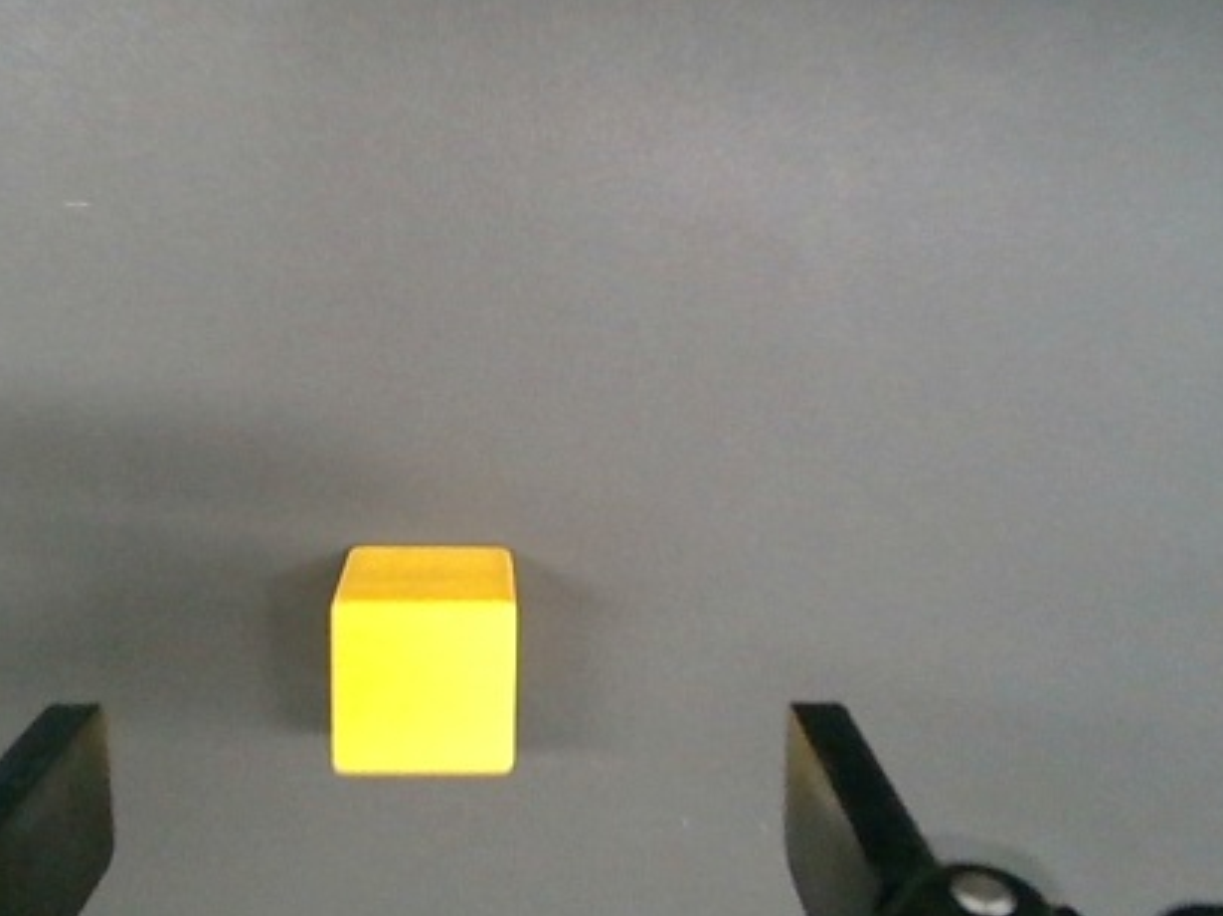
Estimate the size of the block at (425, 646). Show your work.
Physical size ≈ 6.5 cm
Edges: (425, 547), (425, 774)
Apparent size = 774 - 547 = 227 px
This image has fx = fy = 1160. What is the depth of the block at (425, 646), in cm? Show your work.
Depth = focal length · physical size / apparent size = 1160 · 6.5 / 227 = 33.2 cm
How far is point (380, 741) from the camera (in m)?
0.311
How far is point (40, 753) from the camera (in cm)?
13.4
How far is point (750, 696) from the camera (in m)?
0.368
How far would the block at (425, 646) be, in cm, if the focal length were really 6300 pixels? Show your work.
Depth = focal length · physical size / apparent size = 6300 · 6.5 / 227 = 180.4 cm
